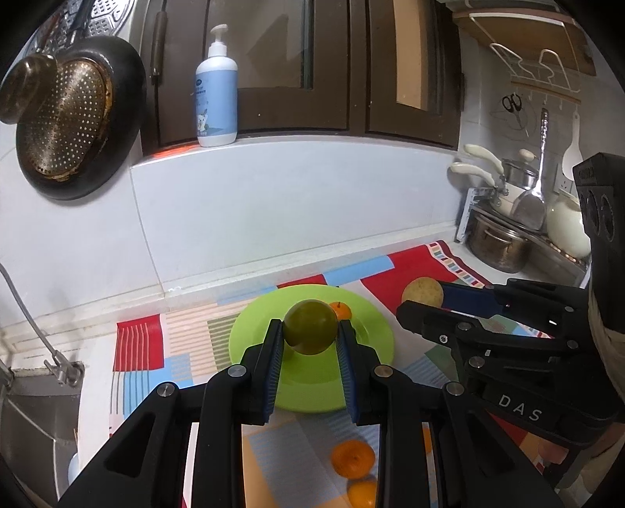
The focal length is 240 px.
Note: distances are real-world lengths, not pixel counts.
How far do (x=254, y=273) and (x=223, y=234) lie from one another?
0.279 feet

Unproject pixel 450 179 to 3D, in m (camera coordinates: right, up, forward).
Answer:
(0.356, 0.216, 0.501)

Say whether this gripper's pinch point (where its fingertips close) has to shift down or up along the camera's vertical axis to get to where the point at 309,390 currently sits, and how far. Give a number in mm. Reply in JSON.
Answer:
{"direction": "down", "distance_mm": 109}

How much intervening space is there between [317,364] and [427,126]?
22.82 inches

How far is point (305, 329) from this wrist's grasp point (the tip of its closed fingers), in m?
0.027

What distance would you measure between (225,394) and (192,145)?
0.346 m

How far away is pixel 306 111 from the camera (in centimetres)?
35.8

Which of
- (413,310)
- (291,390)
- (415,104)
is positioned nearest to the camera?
(413,310)

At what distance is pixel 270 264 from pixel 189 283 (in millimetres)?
140

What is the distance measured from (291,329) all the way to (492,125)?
0.784 metres

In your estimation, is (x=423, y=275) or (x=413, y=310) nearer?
(x=413, y=310)

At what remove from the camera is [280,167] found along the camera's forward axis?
12.89 inches

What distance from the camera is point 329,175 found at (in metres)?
0.367

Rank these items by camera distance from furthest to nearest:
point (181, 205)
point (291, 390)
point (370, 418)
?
point (181, 205), point (291, 390), point (370, 418)

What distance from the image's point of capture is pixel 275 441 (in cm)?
20.1

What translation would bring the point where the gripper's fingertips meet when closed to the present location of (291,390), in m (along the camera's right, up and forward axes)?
(-0.021, -0.108, 0.117)

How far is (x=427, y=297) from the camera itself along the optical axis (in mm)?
133

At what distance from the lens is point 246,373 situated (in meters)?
0.074

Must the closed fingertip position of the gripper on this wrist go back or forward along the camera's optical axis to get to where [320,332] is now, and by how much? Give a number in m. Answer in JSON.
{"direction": "back", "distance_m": 0.025}

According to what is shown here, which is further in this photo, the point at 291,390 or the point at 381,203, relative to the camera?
the point at 381,203

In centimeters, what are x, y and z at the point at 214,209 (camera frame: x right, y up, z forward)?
(-13.6, 8.0, 31.5)

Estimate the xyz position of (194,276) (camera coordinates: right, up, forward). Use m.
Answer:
(-0.184, -0.018, 0.352)

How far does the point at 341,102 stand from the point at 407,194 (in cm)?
22.9

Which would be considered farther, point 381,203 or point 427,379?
point 381,203

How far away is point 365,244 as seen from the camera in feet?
1.537

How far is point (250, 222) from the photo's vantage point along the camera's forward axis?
1.153 feet

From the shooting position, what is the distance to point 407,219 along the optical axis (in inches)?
19.75
